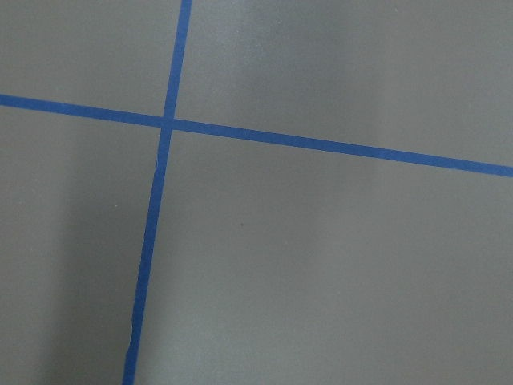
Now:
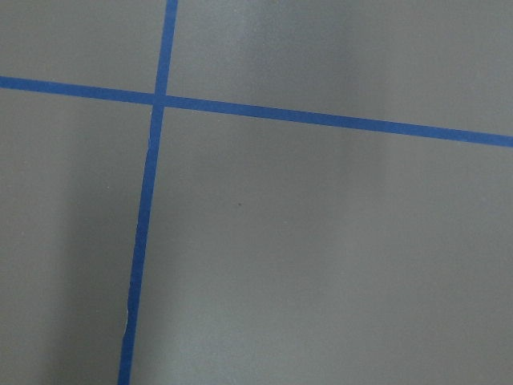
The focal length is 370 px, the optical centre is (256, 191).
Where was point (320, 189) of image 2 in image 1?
[317, 211]
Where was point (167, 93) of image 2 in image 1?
[176, 117]
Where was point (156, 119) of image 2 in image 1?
[164, 141]
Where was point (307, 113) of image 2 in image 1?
[307, 139]
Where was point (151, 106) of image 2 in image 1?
[159, 128]
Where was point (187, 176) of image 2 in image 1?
[192, 196]
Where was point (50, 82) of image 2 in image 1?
[62, 103]
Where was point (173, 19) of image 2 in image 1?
[182, 47]
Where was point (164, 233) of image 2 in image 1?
[169, 250]
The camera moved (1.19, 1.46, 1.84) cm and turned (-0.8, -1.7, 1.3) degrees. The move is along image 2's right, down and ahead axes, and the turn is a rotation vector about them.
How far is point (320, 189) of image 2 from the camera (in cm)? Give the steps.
Same point in image 1: (317, 211)
Lens distortion: small
With the camera's turn undone = (317, 211) rotated by (0.8, 1.7, -1.3) degrees = (329, 204)
Shift in y = 204 - 189 = 15 px
Pixels from centre = 204 - 191 = 13 px
Depth = (focal length * move down - pixels from centre * move ahead) / shift = (370 * 1.46 - 13 * 1.84) / 15 = (540.2 - 23.92) / 15 = 516.28 / 15 = 34.4 cm
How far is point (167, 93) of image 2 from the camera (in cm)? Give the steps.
Same point in image 1: (176, 117)
Lens distortion: small
With the camera's turn undone = (176, 117) rotated by (0.8, 1.7, -1.3) degrees = (186, 114)
Shift in y = 114 - 93 = 21 px
Pixels from centre = 114 - 191 = -77 px
Depth = (focal length * move down - pixels from centre * move ahead) / shift = (370 * 1.46 - (-77) * 1.84) / 21 = (540.2 - (-141.68)) / 21 = 681.88 / 21 = 32.5 cm
